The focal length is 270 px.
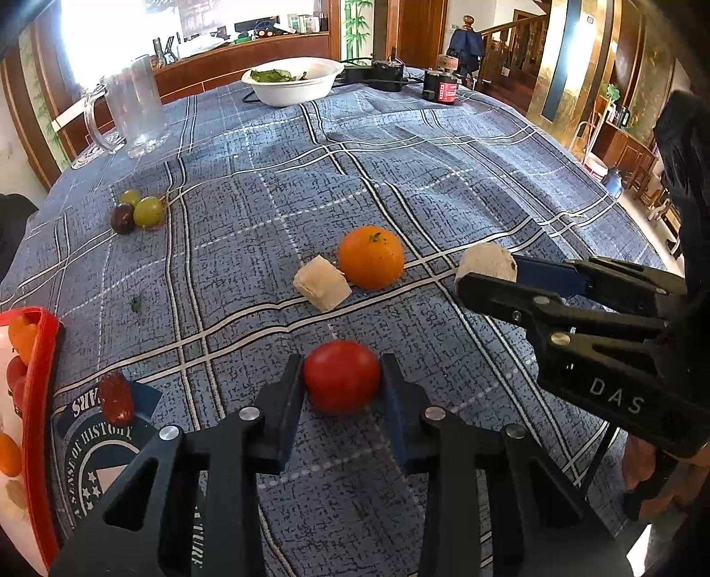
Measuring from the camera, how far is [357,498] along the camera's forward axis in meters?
0.094

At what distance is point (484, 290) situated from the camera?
11.6cm

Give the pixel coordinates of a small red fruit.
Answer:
(116, 399)

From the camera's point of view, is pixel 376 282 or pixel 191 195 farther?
pixel 191 195

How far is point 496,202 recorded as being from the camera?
0.193m

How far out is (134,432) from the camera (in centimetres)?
10.3

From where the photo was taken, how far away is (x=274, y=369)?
12.8 centimetres

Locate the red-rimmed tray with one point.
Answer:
(41, 399)

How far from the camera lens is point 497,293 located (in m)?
0.110

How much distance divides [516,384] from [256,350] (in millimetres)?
140

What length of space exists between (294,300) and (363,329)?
0.041 meters

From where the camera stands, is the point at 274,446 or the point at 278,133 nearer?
the point at 274,446

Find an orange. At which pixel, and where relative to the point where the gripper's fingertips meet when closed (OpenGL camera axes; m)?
(372, 257), offset (0.016, 0.052, -0.007)

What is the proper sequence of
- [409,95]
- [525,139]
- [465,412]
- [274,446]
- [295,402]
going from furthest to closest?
[409,95] > [525,139] > [465,412] > [295,402] > [274,446]

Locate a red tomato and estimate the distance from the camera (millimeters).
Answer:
(341, 382), 101 millimeters

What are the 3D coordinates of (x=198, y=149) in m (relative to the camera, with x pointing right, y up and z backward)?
(-0.146, 0.144, -0.223)

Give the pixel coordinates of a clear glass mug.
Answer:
[133, 106]

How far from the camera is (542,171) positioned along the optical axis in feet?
0.820

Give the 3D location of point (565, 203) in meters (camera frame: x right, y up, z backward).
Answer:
(0.247, 0.096, -0.214)

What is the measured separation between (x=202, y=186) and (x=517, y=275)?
0.843 feet

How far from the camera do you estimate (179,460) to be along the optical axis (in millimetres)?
54

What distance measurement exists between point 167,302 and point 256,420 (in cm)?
11.8
